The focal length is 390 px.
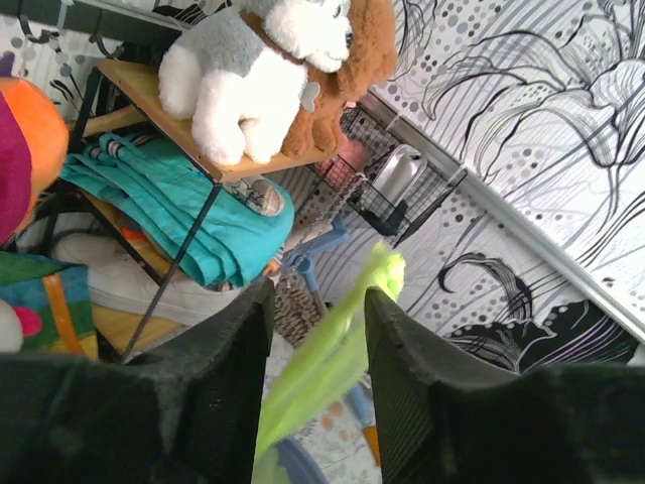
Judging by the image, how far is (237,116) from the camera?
41.2cm

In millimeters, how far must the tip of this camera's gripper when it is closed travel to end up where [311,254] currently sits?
733

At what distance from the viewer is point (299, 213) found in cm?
95.6

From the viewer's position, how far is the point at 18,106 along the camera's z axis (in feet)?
1.188

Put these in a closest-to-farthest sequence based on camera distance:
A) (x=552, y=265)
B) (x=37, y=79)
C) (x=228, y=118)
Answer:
(x=228, y=118)
(x=37, y=79)
(x=552, y=265)

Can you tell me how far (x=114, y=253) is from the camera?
0.606 meters

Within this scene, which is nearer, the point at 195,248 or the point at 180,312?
the point at 195,248

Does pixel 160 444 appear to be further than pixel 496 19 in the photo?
No

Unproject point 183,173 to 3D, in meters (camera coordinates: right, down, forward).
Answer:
(-0.193, -0.104, 0.546)

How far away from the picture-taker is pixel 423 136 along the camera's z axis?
75.0cm

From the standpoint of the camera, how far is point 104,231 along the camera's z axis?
2.148ft

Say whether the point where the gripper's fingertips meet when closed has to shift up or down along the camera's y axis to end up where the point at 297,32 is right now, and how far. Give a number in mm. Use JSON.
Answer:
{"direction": "up", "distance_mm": 221}

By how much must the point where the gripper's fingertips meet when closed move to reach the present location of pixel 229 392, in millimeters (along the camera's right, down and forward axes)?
(-17, 13, -72)

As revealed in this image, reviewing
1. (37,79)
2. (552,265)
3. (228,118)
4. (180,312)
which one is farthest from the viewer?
(552,265)

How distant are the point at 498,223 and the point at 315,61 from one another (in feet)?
1.651

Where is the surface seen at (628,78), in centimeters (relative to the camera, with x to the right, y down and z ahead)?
(47.4, -26.3, 59.6)

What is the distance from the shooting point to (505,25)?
0.658 meters

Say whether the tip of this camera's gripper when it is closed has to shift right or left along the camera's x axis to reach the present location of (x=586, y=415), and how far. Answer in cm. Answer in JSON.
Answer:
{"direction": "right", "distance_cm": 2.4}

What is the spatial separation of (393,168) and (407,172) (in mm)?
25

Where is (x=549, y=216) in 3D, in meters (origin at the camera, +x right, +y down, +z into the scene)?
(0.409, -0.058, 0.696)

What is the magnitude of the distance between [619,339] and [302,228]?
2.134 ft

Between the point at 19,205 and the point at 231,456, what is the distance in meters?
0.397

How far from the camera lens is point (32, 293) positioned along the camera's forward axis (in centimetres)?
51.5

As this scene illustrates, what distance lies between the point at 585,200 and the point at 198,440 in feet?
2.529

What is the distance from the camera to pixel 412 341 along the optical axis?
3.56 inches

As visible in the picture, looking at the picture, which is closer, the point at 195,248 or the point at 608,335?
the point at 195,248

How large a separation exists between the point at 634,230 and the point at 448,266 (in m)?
0.315
